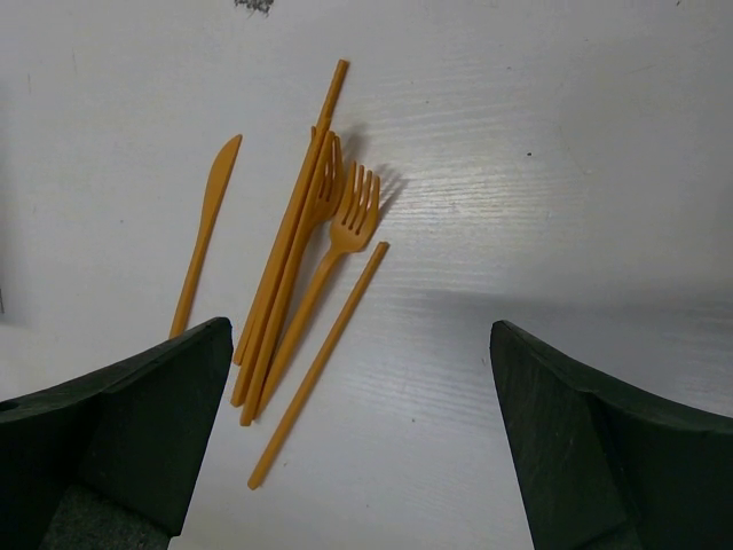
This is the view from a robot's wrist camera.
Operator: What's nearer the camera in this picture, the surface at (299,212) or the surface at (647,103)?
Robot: the surface at (647,103)
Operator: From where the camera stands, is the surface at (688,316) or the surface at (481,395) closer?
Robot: the surface at (688,316)
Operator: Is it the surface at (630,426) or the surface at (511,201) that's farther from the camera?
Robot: the surface at (511,201)
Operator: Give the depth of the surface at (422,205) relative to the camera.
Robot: 0.215 m
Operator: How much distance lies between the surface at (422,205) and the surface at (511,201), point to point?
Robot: 0.042 m
